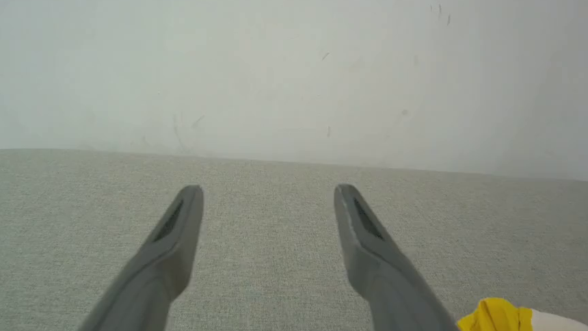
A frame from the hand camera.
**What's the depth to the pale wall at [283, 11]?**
Depth: 0.487 m.

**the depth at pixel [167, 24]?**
I'd say 0.487 m.

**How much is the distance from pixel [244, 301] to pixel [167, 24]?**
Somewhere around 0.421 m.

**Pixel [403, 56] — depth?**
Roughly 0.536 m.

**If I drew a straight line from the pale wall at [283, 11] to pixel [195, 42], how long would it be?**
Straight line: 0.143 m.

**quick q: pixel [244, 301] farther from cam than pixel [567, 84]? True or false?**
false

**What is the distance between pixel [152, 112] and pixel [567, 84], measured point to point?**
approx 0.720 m

